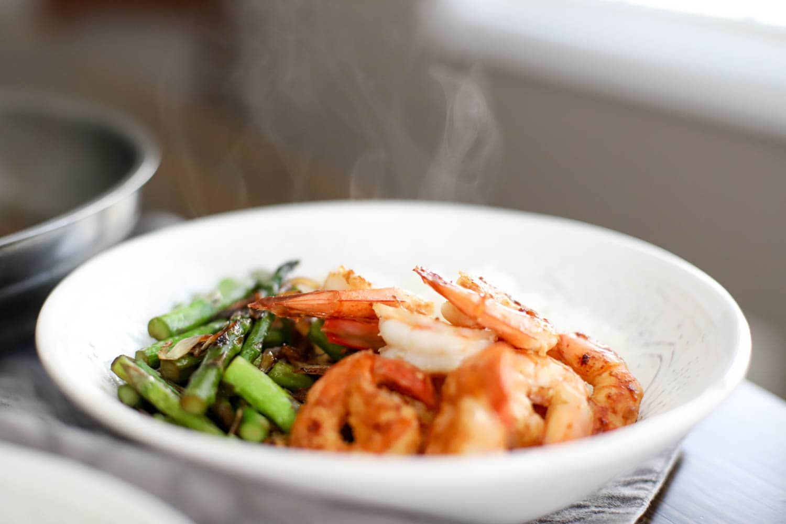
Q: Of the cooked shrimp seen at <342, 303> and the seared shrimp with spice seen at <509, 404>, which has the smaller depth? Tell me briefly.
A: The seared shrimp with spice is in front.
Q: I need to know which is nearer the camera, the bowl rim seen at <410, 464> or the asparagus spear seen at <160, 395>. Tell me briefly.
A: The bowl rim, it seems.
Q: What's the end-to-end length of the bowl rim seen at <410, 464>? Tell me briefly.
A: close to 17.2 cm
